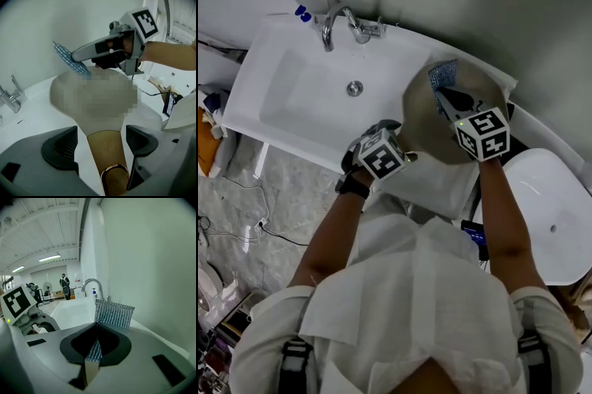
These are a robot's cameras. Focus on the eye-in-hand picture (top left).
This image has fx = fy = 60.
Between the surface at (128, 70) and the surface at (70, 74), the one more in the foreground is the surface at (128, 70).
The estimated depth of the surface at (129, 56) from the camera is 9 centimeters.
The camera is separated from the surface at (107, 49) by 9 centimeters.
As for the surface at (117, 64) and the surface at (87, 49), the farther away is the surface at (117, 64).
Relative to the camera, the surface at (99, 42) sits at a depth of 8 centimeters.
